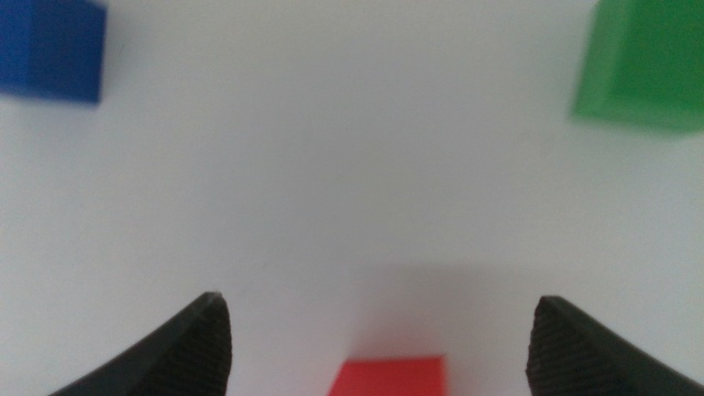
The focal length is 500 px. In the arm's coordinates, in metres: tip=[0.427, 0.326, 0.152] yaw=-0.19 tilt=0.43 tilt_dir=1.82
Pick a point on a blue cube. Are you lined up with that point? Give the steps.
Blue cube: at (52, 29)
Where the gripper would land: (415, 270)
Error right in the picture ≈ -0.152 m
Error up in the picture ≈ 0.106 m
Picture right, in the arm's axes = (cos(yaw), sin(yaw)) = (cos(-0.19), sin(-0.19)) = (0.982, -0.189)
Picture up, in the arm's axes = (-sin(yaw), cos(yaw)) = (0.189, 0.982)
Move = error right * picture right + error up * picture up = -0.152 * (0.982, -0.189) + 0.106 * (0.189, 0.982) = (-0.129, 0.133) m
Goal = tip + move = (0.427, 0.326) + (-0.129, 0.133) = (0.298, 0.459) m
Length of the move = sqrt((-0.129)^2 + 0.133^2) = 0.185 m
Lined up (within 0.02 m)? 0.185 >= 0.02, so no
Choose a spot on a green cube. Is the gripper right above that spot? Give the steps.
Green cube: at (641, 87)
Where the gripper would land: (415, 270)
Error right in the picture ≈ 0.087 m
Error up in the picture ≈ 0.076 m
Picture right, in the arm's axes = (cos(yaw), sin(yaw)) = (cos(-0.19), sin(-0.19)) = (0.982, -0.189)
Picture up, in the arm's axes = (-sin(yaw), cos(yaw)) = (0.189, 0.982)
Move = error right * picture right + error up * picture up = 0.087 * (0.982, -0.189) + 0.076 * (0.189, 0.982) = (0.100, 0.058) m
Goal = tip + move = (0.427, 0.326) + (0.100, 0.058) = (0.527, 0.384) m
Length of the move = sqrt(0.100^2 + 0.058^2) = 0.116 m
Lined up (within 0.02 m)? 0.116 >= 0.02, so no
